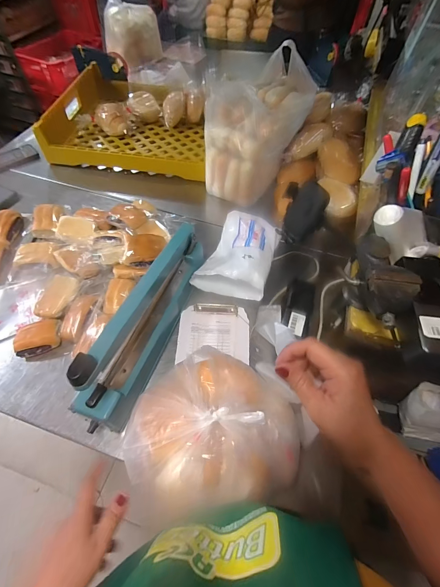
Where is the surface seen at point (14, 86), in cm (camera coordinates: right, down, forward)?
(-127.7, -128.7, 177.9)

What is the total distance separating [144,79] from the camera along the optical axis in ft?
3.62

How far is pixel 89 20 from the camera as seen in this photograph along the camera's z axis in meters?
1.80

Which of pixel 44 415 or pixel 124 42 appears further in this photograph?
pixel 124 42

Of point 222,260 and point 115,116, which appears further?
point 115,116

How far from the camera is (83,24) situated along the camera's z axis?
182.0cm

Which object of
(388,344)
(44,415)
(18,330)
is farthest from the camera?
(18,330)

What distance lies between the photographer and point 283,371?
28.4cm

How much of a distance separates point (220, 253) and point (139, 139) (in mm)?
609

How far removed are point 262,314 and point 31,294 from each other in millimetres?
548

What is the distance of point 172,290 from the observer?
0.62 m

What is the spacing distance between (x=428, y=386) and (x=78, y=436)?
2.397ft

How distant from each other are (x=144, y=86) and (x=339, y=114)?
2.388 ft

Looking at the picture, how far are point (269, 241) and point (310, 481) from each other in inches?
20.21

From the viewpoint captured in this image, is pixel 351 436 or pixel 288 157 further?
pixel 288 157

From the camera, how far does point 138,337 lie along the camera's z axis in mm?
535

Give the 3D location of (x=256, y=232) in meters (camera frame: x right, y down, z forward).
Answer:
(0.090, -0.152, 0.712)

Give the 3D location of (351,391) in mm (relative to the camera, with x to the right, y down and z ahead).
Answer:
(118, 88, 257)

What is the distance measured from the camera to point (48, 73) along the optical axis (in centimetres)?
166.1

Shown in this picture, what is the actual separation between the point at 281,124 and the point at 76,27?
6.537 ft

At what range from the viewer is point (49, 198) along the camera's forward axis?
0.84 meters

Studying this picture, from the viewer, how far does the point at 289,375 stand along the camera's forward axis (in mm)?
281

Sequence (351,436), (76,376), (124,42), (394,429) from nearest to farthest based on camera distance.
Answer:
1. (351,436)
2. (76,376)
3. (394,429)
4. (124,42)
